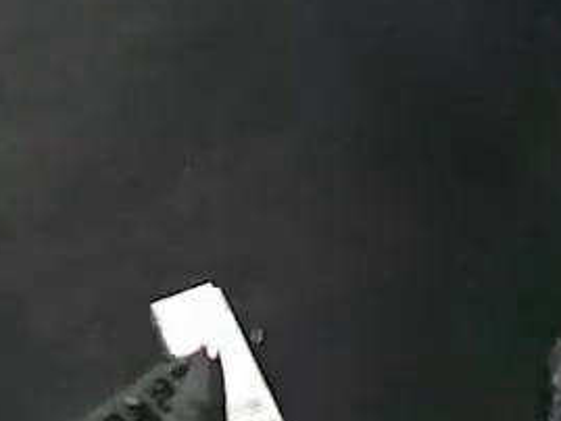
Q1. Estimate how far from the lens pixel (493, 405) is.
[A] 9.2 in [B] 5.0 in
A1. A

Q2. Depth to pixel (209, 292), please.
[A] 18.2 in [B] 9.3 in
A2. B

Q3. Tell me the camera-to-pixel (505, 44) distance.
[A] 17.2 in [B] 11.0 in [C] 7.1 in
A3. B

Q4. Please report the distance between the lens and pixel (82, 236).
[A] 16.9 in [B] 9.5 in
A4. B

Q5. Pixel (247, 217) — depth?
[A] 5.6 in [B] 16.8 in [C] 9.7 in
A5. C

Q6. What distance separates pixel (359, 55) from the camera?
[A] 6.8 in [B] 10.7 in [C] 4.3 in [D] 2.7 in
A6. B

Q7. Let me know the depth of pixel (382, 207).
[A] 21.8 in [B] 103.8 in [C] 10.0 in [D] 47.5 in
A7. C

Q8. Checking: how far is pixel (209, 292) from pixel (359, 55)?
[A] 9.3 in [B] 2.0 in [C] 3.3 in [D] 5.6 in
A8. C

